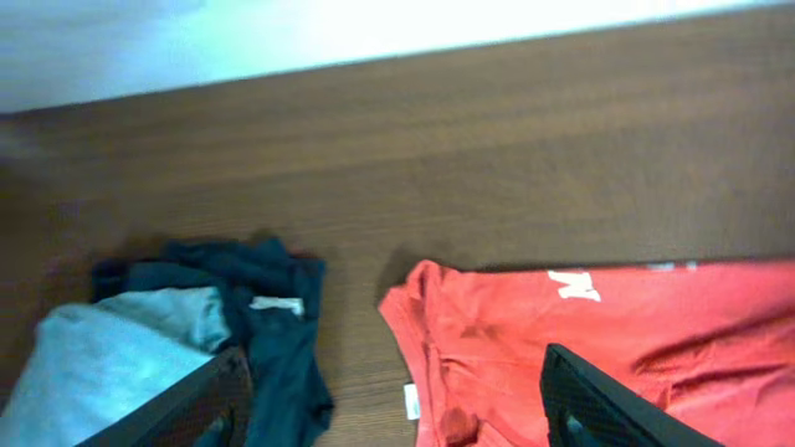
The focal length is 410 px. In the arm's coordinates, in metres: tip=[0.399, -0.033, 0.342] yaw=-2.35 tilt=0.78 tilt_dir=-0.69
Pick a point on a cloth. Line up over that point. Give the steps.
Cloth: at (683, 329)
Going straight down, the gripper lands at: (423, 359)
Error right in the image: about 0.262 m
Error up in the image: about 0.031 m
Image right, in the arm's axes = (cos(yaw), sin(yaw)) = (cos(-2.35), sin(-2.35)) = (-0.703, -0.711)
Image up, in the arm's axes = (-sin(yaw), cos(yaw)) = (0.711, -0.703)
Move = error right * image right + error up * image up = 0.262 * (-0.703, -0.711) + 0.031 * (0.711, -0.703) = (-0.162, -0.208) m
New position = tip + move = (0.399, -0.033) + (-0.162, -0.208) = (0.237, -0.241) m
Length of the move = sqrt((-0.162)^2 + (-0.208)^2) = 0.264 m
Lined up to begin with (within 0.02 m)? 0.264 >= 0.02, so no
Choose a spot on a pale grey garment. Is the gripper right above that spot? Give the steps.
Pale grey garment: at (180, 312)
Going straight down, the gripper lands at: (423, 359)
Error right in the image: about -0.235 m
Error up in the image: about 0.040 m
Image right, in the arm's axes = (cos(yaw), sin(yaw)) = (cos(-2.35), sin(-2.35)) = (-0.703, -0.711)
Image up, in the arm's axes = (-sin(yaw), cos(yaw)) = (0.711, -0.703)
Move = error right * image right + error up * image up = -0.235 * (-0.703, -0.711) + 0.040 * (0.711, -0.703) = (0.194, 0.139) m
New position = tip + move = (0.399, -0.033) + (0.194, 0.139) = (0.593, 0.106) m
Length of the move = sqrt(0.194^2 + 0.139^2) = 0.239 m
Lined up (within 0.02 m)? 0.239 >= 0.02, so no
